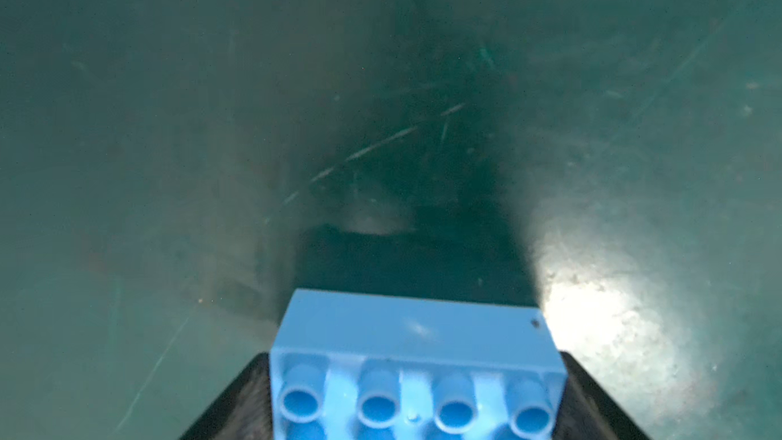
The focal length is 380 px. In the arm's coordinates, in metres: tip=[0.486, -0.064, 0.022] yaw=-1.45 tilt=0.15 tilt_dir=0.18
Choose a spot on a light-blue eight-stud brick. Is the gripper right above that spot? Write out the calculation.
Light-blue eight-stud brick: at (415, 401)
Going straight down, the gripper lands at: (413, 384)
Gap right in the image ≈ 0.000 m
Gap up in the image ≈ 0.010 m, ignoring height (the point only appears below the landing spot because of the viewpoint)
Image right, in the arm's axes = (cos(yaw), sin(yaw)) = (cos(-1.45), sin(-1.45)) = (0.121, -0.993)
Image up, in the arm's axes = (-sin(yaw), cos(yaw)) = (0.993, 0.121)
Move = gap right * image right + gap up * image up = 0.000 * (0.121, -0.993) + 0.010 * (0.993, 0.121) = (0.010, 0.001) m
New position = tip + move = (0.486, -0.064) + (0.010, 0.001) = (0.496, -0.063) m
Distance to move = sqrt(0.010^2 + 0.001^2) = 0.010 m
Lined up (within 0.02 m)? 0.010 < 0.02, so yes
